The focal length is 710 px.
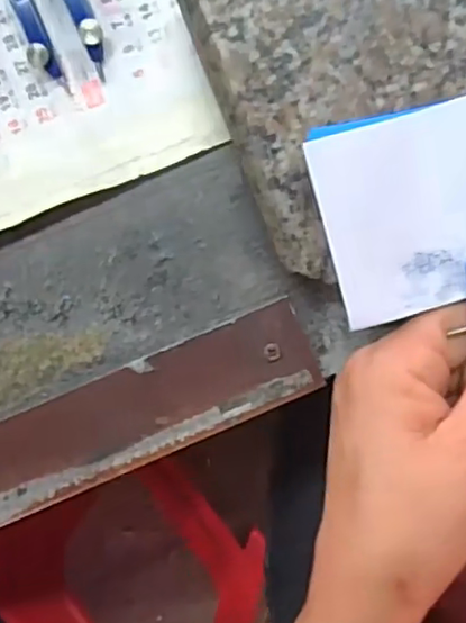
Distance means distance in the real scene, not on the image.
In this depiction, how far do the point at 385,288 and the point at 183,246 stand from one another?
80 mm

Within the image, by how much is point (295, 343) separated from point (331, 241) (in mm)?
55

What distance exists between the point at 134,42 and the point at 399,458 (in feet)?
0.566

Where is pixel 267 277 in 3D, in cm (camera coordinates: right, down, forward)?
(1.3, -1.3, 26.7)

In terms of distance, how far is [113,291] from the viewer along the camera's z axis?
0.896ft

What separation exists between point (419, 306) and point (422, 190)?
3.9 cm

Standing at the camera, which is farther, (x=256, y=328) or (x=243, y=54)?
(x=256, y=328)

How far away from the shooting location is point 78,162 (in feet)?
0.874

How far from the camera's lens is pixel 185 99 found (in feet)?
0.863

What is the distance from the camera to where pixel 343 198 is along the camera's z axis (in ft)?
0.743

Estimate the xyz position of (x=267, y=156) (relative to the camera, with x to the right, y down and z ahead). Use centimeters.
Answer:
(1.2, -5.1, 24.0)

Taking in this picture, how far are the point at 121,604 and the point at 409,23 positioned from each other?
0.931 metres

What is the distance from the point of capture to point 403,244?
0.235 metres

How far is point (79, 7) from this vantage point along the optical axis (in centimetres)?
26.2

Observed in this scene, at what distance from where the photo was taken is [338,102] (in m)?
0.237

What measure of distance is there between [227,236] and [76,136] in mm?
65

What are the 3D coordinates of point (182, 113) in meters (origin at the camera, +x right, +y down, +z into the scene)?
(-0.018, -0.071, 0.263)

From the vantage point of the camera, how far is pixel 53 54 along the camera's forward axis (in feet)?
0.861

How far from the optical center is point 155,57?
10.38 inches

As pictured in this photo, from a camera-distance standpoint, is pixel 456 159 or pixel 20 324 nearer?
pixel 456 159

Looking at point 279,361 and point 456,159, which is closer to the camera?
point 456,159
